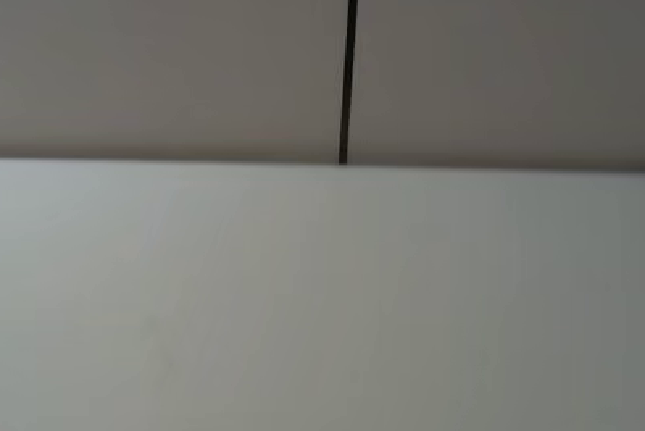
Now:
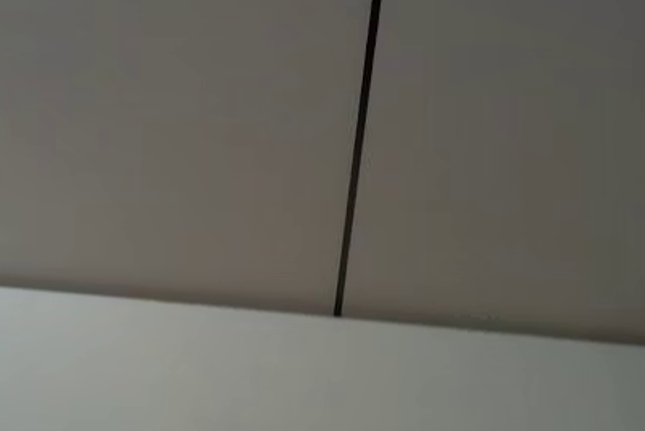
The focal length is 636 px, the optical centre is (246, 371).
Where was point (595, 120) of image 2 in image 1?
out of view
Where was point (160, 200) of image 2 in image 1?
[130, 46]
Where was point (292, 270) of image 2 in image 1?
[290, 120]
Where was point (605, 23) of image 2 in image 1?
out of view
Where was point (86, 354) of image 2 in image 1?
[59, 231]
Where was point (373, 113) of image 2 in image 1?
out of view
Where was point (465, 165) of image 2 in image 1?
out of view
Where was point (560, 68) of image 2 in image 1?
out of view
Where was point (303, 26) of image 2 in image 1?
out of view
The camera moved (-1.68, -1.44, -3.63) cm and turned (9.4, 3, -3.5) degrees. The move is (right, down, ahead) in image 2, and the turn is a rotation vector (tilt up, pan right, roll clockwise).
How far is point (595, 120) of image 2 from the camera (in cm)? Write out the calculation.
Match in image 1: out of view, so can't triangulate
Depth by eye ≈ 32.9 cm
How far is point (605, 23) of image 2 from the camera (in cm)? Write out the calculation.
Match in image 1: out of view, so can't triangulate
Depth by eye ≈ 30.4 cm
